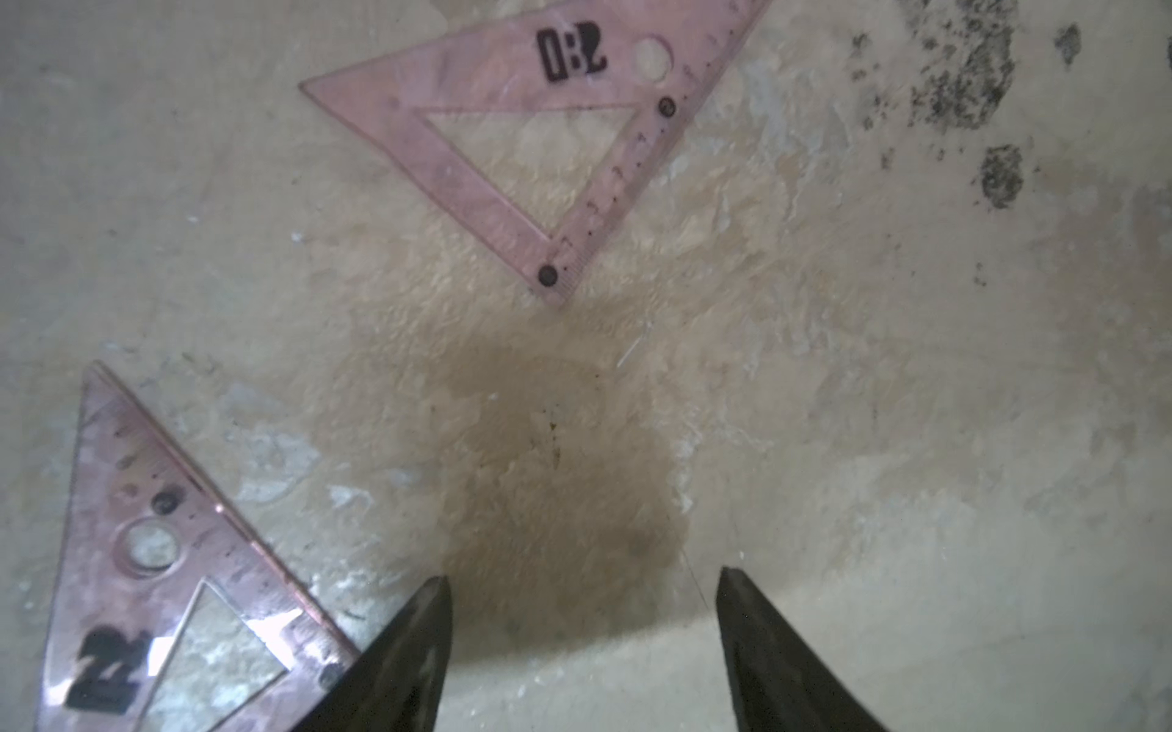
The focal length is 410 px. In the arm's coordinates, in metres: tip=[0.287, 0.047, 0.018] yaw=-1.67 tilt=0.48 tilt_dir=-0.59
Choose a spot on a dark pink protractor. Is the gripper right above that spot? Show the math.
Dark pink protractor: pixel (555, 57)
Going straight down, the gripper lands at: (575, 572)
Gap right in the picture ≈ -0.006 m
Gap up in the picture ≈ 0.118 m
Picture right, in the arm's axes = (cos(yaw), sin(yaw)) = (cos(-1.67), sin(-1.67)) = (-0.099, -0.995)
Picture up, in the arm's axes = (-sin(yaw), cos(yaw)) = (0.995, -0.099)
Move = gap right × picture right + gap up × picture up = -0.006 × (-0.099, -0.995) + 0.118 × (0.995, -0.099) = (0.118, -0.006) m
New position = tip + move = (0.287, 0.047) + (0.118, -0.006) = (0.405, 0.041) m
Length of the move = √(0.118² + (-0.006)²) = 0.118 m
Lined up (within 0.02 m)? 0.118 ≥ 0.02, so no
